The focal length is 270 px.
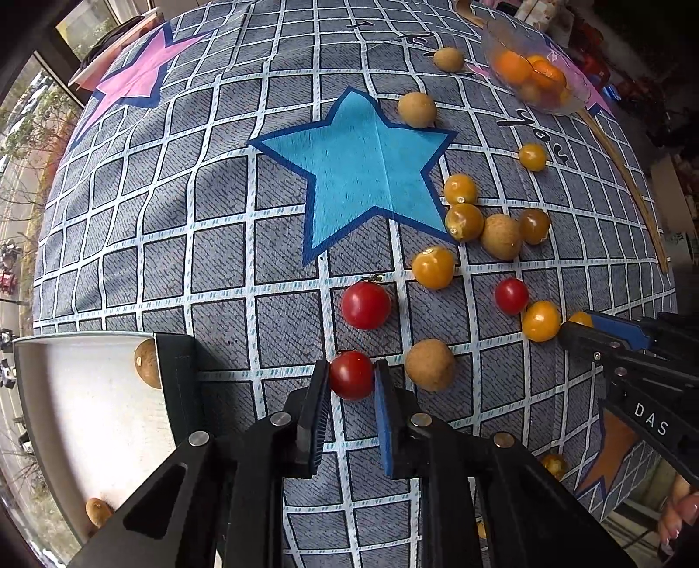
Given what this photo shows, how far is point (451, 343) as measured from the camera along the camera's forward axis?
137 mm

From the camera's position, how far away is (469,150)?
0.498 feet

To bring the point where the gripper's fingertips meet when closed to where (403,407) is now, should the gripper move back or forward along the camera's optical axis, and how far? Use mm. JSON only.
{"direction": "back", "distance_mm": 48}

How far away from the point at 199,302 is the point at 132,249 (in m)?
0.067

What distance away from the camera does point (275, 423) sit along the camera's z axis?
0.069 meters

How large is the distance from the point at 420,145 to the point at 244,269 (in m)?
0.132

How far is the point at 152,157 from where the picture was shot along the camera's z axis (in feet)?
0.456

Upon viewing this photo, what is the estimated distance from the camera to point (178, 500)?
37 millimetres

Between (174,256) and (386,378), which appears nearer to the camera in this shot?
(386,378)

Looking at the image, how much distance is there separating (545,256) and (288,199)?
0.551 feet

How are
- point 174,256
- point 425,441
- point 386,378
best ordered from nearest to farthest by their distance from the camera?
point 425,441, point 386,378, point 174,256

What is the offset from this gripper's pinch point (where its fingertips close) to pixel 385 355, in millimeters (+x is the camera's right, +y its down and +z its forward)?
(17, -6, 4)

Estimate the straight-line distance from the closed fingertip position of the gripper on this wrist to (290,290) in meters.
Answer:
0.050

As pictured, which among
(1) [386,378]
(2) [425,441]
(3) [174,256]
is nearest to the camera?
(2) [425,441]

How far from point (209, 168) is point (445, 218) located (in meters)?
0.143

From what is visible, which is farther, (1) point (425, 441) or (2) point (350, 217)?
(2) point (350, 217)

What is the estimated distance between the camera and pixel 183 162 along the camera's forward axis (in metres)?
0.140

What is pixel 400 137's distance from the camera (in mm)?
149

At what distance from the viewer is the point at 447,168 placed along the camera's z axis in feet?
0.488

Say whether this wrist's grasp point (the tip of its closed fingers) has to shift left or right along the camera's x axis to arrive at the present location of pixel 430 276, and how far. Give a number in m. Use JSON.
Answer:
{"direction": "right", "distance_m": 0.038}

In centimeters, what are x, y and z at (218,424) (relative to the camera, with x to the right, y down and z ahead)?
(-7.4, 6.9, 12.3)

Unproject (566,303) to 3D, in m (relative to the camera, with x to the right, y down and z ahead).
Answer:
(0.148, 0.003, 0.144)

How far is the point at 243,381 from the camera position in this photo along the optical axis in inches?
5.00

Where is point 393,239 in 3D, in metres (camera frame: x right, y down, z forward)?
(0.022, -0.031, 0.141)

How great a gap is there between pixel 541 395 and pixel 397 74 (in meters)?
0.257

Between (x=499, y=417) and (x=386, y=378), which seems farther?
(x=499, y=417)

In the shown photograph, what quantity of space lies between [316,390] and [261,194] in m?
0.112
